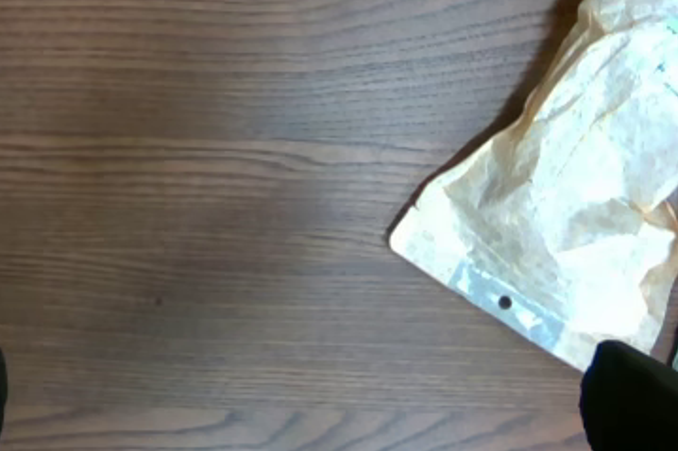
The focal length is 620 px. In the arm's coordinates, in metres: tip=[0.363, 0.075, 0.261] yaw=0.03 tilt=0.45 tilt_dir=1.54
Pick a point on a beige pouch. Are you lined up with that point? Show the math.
Beige pouch: pixel (539, 227)
Going straight down, the gripper lands at: (272, 204)
Gap right in the image ≈ 0.145 m
Gap up in the image ≈ -0.008 m
Image right, in the arm's axes = (cos(yaw), sin(yaw)) = (cos(0.03), sin(0.03)) = (1.000, 0.030)
Image up, in the arm's axes = (-sin(yaw), cos(yaw)) = (-0.030, 1.000)
Move = gap right · image right + gap up · image up = 0.145 · (1.000, 0.030) + (-0.008) · (-0.030, 1.000) = (0.145, -0.004) m
New position = tip + move = (0.363, 0.075) + (0.145, -0.004) = (0.508, 0.071) m
Length of the move = √(0.145² + (-0.004)²) = 0.145 m
Lined up (within 0.02 m)? 0.145 ≥ 0.02, so no
